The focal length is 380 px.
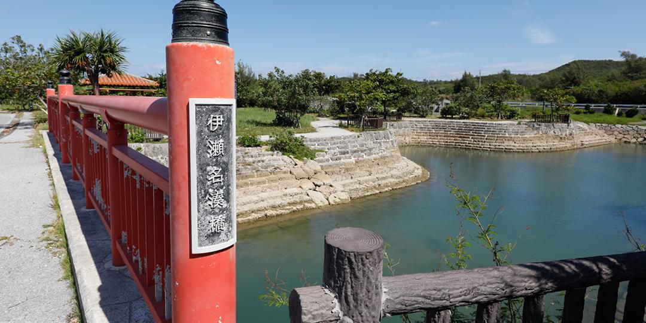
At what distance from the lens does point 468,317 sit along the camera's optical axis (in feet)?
15.4

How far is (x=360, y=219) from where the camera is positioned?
1084cm

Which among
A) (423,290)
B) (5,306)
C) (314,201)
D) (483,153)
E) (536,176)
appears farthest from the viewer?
(483,153)

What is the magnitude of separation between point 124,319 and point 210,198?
1157mm

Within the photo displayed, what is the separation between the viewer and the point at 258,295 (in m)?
6.43

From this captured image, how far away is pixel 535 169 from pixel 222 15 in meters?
19.8

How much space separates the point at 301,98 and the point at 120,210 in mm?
14825

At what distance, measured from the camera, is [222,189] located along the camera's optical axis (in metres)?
1.30

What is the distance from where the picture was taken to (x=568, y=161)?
794 inches

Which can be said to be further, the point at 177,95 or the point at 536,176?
the point at 536,176

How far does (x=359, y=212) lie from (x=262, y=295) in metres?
8.21

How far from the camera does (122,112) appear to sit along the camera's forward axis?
6.21 ft

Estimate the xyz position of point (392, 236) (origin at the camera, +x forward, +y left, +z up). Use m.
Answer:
(9.47, -1.74, -1.87)

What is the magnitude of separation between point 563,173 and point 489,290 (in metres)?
18.7

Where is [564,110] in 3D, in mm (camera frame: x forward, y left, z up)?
(31156, -19840, 4145)

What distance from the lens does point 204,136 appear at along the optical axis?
4.00ft

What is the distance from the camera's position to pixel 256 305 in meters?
6.09

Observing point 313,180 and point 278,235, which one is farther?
point 313,180

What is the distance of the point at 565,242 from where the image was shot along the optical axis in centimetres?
912

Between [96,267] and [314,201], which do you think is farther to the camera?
[314,201]

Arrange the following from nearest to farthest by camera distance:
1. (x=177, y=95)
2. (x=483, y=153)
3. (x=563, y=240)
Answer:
1. (x=177, y=95)
2. (x=563, y=240)
3. (x=483, y=153)

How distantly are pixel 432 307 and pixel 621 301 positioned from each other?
6.20m

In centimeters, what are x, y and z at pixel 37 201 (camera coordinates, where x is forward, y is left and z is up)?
(464, 349, -49)
